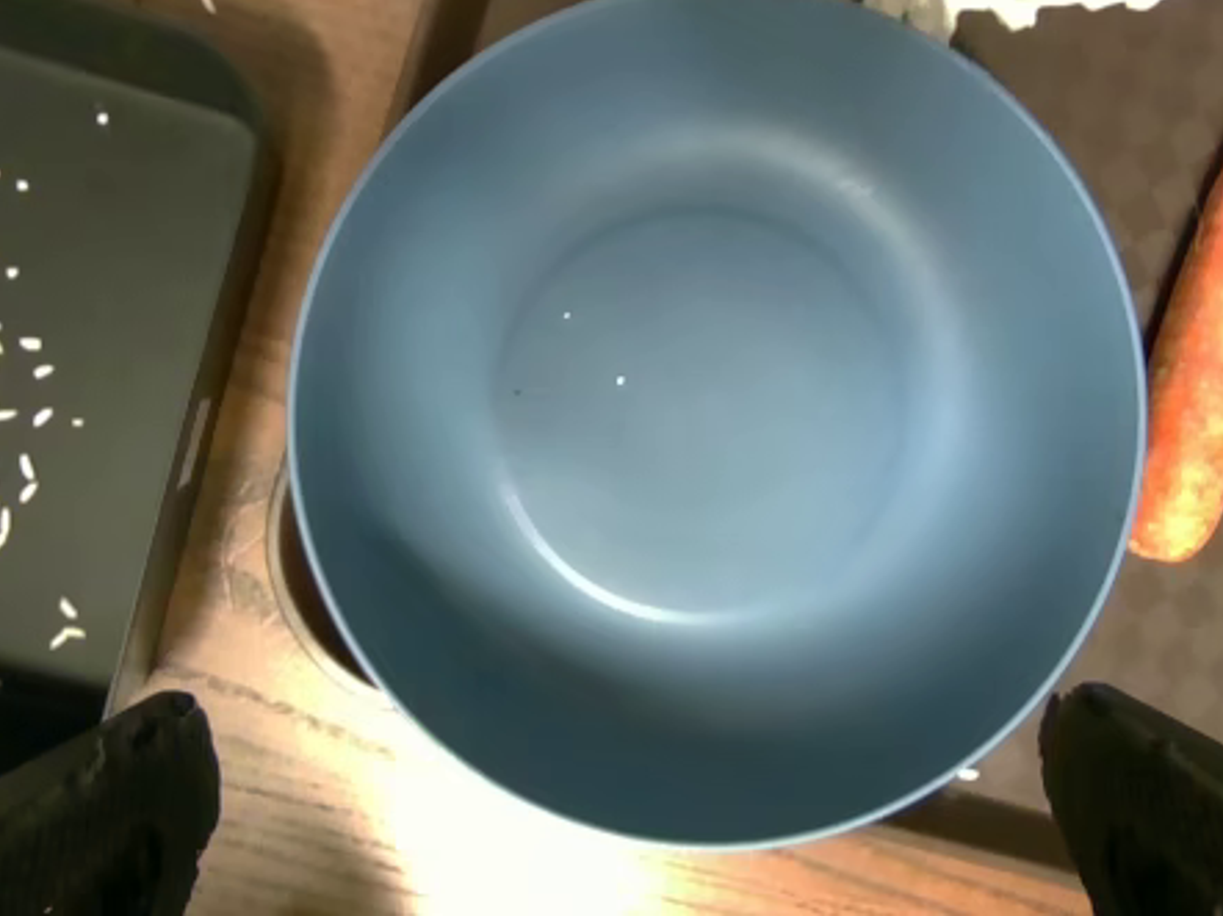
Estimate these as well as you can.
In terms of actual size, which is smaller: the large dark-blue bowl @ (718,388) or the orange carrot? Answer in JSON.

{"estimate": "orange carrot"}

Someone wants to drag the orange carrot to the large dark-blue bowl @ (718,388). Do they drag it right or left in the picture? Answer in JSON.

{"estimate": "left"}

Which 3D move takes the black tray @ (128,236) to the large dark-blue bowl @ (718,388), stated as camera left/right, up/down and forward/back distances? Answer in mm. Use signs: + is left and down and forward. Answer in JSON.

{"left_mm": -157, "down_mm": 40, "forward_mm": 16}

